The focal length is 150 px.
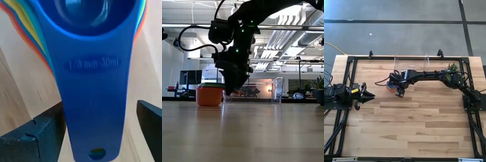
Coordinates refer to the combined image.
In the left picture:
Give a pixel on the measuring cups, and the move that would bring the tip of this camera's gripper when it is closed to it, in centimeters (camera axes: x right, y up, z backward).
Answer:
(94, 27), offset (-1.1, 4.2, 4.5)

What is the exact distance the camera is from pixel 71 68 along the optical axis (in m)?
0.068

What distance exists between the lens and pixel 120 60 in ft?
0.227

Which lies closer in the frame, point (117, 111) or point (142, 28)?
point (117, 111)

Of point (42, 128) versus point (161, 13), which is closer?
point (42, 128)

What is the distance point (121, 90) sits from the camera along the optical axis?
7.5 centimetres

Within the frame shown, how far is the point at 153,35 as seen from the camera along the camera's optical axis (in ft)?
0.475

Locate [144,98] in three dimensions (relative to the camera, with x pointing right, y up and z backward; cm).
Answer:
(6.7, -1.9, -14.9)

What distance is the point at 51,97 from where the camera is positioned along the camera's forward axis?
5.64 inches

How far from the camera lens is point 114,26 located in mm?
64

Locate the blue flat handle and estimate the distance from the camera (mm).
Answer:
(94, 94), 74 mm

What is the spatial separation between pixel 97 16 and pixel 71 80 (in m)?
0.031

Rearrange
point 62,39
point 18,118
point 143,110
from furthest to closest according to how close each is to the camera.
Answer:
point 18,118, point 143,110, point 62,39

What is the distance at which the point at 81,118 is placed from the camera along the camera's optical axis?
8.1 centimetres

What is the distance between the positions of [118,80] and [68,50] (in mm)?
29

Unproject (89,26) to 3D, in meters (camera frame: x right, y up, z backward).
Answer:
(0.004, 0.024, -0.063)

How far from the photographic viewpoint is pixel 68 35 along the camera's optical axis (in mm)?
62

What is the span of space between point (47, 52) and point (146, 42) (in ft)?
0.381

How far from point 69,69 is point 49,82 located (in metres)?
0.078
